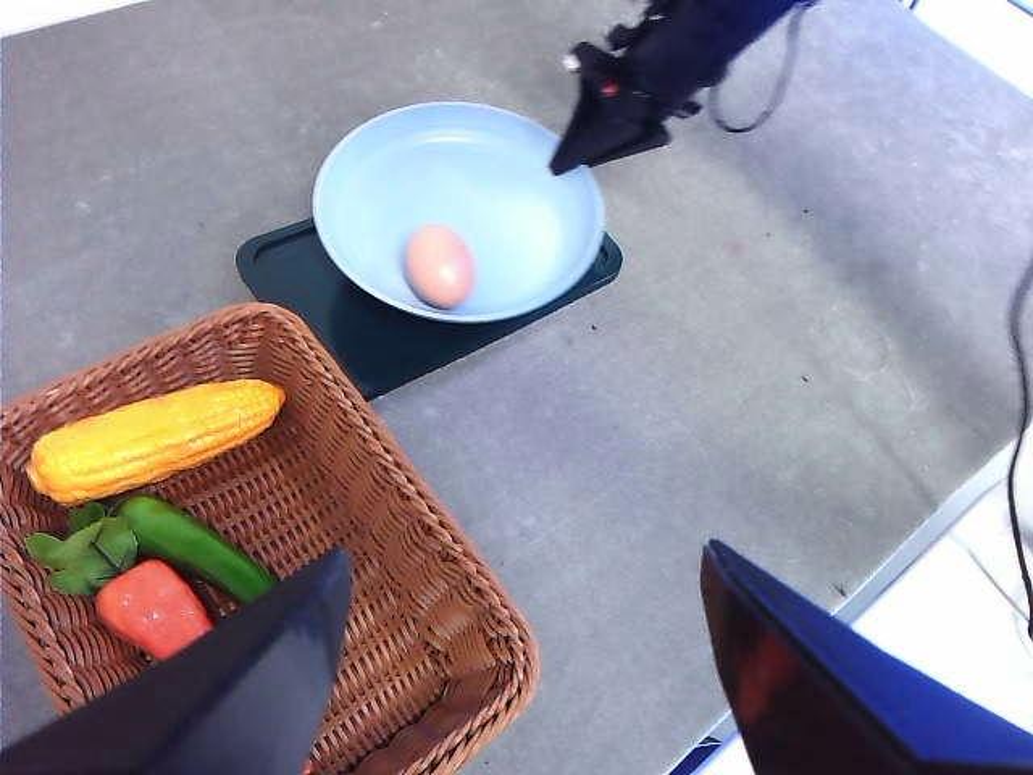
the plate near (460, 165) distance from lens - 62.2 centimeters
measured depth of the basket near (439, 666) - 41.5 centimeters
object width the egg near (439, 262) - 5.0 centimeters
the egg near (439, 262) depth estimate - 53.7 centimeters
